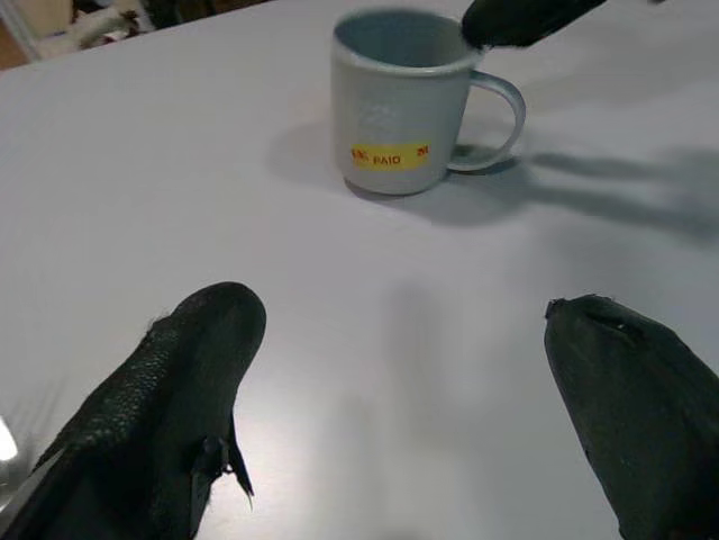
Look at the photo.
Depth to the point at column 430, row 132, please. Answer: Maybe 25.3 centimetres.
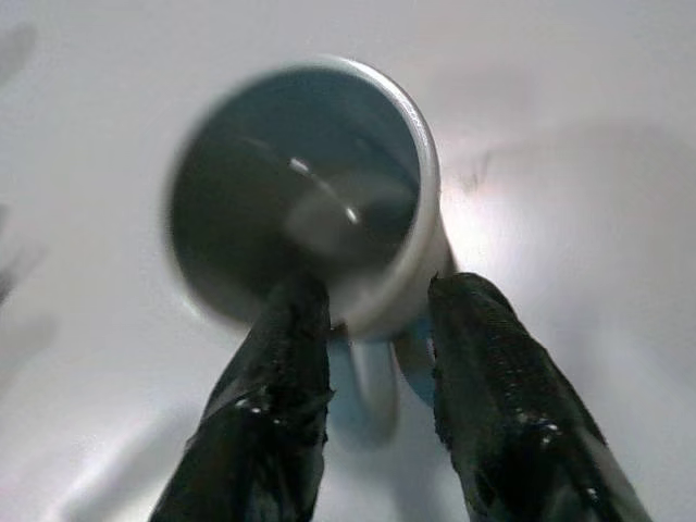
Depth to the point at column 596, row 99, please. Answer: Maybe 18.2 centimetres.
